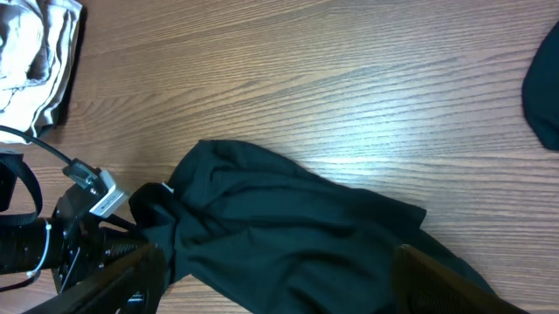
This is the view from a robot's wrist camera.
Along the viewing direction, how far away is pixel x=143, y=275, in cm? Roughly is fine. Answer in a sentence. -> Looking through the camera, pixel x=143, y=275 is about 8cm away.
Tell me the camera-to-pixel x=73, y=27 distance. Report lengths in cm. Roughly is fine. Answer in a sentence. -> In camera coordinates, pixel x=73, y=27 has a depth of 52cm.
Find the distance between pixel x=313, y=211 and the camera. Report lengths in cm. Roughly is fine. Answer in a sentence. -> The range from the camera to pixel x=313, y=211 is 37cm.
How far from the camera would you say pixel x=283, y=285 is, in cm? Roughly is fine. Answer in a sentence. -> Pixel x=283, y=285 is at a depth of 37cm.
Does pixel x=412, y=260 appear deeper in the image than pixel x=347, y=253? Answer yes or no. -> no
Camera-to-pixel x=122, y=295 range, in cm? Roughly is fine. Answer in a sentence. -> Seen from the camera, pixel x=122, y=295 lies at a depth of 7cm.
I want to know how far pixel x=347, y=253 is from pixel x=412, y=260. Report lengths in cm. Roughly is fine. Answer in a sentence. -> As the crow flies, pixel x=347, y=253 to pixel x=412, y=260 is 29cm.
